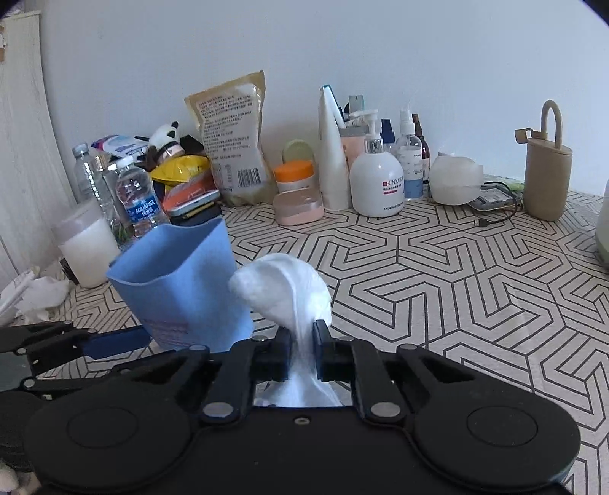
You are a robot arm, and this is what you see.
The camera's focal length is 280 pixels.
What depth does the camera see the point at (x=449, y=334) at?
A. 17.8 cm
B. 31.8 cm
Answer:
A.
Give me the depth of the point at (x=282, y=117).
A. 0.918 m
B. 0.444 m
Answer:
B.
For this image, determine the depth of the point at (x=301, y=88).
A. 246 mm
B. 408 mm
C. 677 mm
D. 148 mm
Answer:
B.
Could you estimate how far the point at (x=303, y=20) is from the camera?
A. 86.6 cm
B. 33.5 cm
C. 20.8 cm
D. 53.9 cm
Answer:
B.
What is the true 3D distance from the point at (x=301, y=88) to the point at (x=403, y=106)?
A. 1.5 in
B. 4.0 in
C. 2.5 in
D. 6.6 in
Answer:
D.
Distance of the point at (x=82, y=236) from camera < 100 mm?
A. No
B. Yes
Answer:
A.
